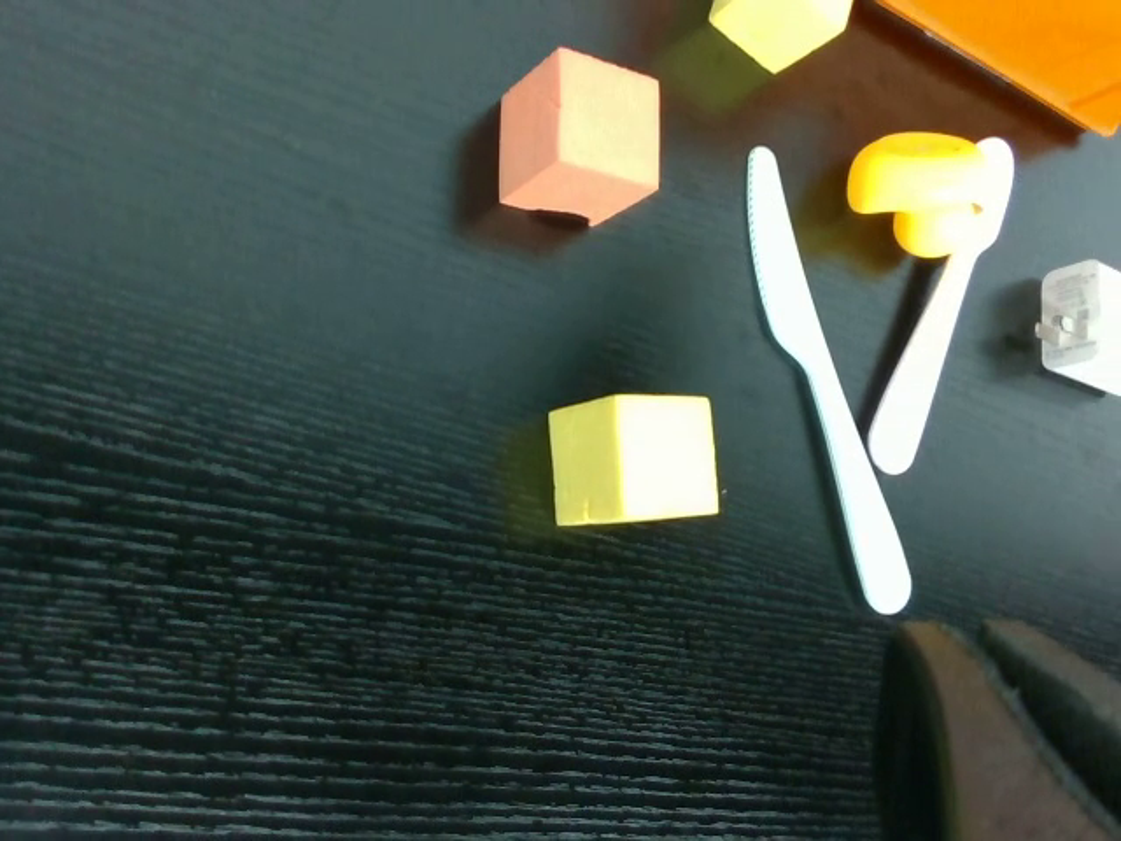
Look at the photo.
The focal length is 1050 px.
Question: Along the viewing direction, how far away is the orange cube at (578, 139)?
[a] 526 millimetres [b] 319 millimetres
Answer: b

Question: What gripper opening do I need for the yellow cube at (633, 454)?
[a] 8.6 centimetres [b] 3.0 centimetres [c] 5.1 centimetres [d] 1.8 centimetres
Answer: c

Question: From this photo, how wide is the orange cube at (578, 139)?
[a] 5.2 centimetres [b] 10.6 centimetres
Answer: a

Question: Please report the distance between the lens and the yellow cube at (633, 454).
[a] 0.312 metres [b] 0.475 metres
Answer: a

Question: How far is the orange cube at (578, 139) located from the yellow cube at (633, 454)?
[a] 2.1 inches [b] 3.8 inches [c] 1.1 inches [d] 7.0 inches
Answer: b

